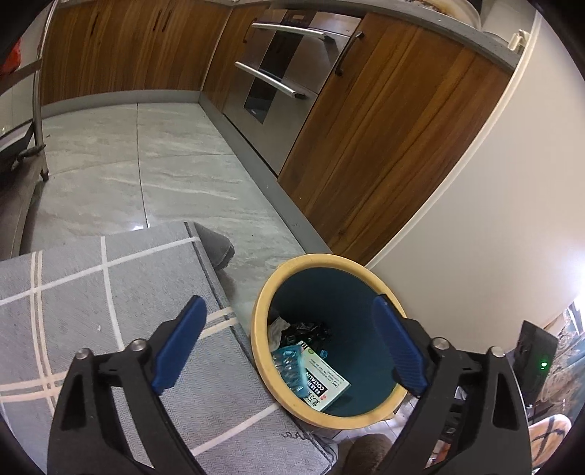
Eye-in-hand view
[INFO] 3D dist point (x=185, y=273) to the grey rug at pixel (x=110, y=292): 4.2 inches
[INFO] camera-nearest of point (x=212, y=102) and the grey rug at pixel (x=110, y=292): The grey rug at pixel (x=110, y=292)
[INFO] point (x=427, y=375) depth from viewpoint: 2.3 inches
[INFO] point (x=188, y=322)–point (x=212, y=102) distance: 53.8 inches
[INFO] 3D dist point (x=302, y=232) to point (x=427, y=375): 25.7 inches
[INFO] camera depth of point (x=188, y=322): 3.2 inches
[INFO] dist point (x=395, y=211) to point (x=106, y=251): 21.2 inches
